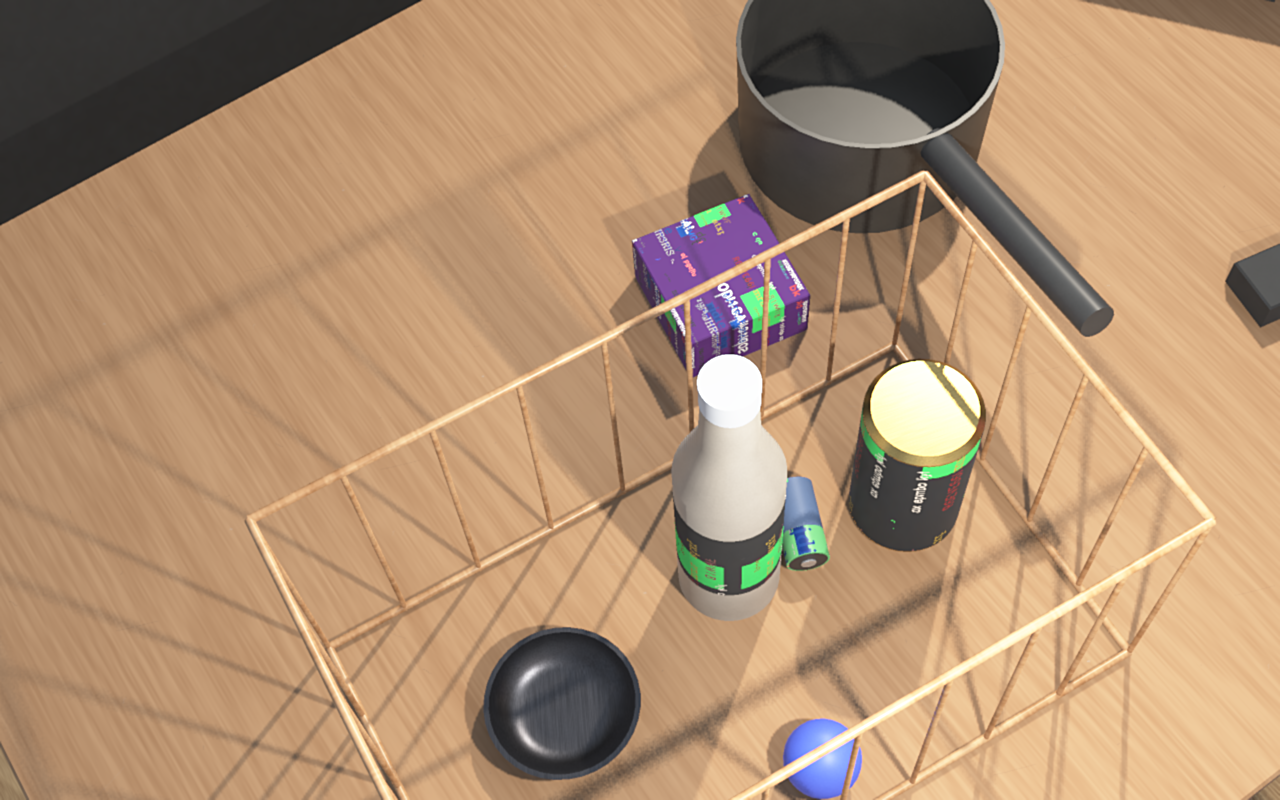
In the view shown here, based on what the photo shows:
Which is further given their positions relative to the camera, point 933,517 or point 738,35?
point 738,35

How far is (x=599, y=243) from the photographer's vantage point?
3.516 feet

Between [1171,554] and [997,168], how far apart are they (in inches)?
11.54

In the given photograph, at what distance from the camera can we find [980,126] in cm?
102.1

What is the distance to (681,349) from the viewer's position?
1008mm

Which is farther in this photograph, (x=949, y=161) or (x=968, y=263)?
(x=949, y=161)

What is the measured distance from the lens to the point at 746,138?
106.5 cm

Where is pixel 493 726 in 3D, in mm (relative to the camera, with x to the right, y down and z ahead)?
(-82, 182, 896)

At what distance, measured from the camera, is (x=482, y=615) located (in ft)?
3.11

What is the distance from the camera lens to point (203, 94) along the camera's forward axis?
4.385ft

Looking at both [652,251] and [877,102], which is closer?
[652,251]

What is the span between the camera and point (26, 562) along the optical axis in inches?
38.53

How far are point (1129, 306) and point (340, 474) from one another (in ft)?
1.73

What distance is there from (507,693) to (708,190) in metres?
0.38

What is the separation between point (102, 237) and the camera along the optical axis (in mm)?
1093

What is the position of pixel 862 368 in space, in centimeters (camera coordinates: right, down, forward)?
(14.1, -2.0, 101.6)

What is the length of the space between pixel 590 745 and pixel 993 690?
0.756 ft
